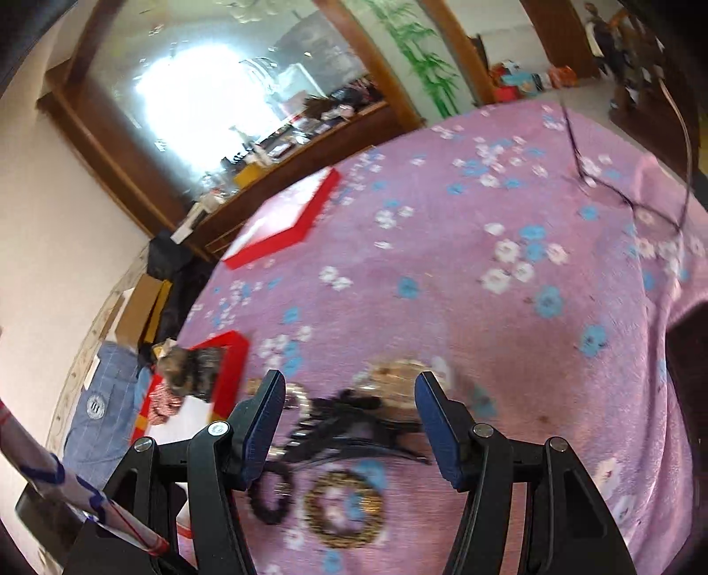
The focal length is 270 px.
<question>Report the depth value at pixel (174,170). Give it in cm.</question>
<answer>111.0</answer>
<question>camera to pixel (217,223) distance pls
Give it in cm.</question>
<answer>105.4</answer>
<question>depth of pixel (227,305)
Give it in cm.</question>
<answer>46.9</answer>
<question>Estimate how far from the lens pixel (183,174) is. Give it in cm.</question>
<answer>112.6</answer>
<question>Let me know the depth of pixel (449,476). Give it in cm.</question>
<answer>6.8</answer>
<question>Estimate how far pixel (449,476) lies from pixel (174,170) in the physical scene. Give it in cm.</question>
<answer>162.9</answer>
<question>Pick the nearer of pixel (302,331) and pixel (511,284).</question>
<answer>pixel (511,284)</answer>
<question>What's the as-the-crow-flies distance from pixel (511,284) to pixel (302,331)? Give it in cm.</question>
<answer>21.5</answer>
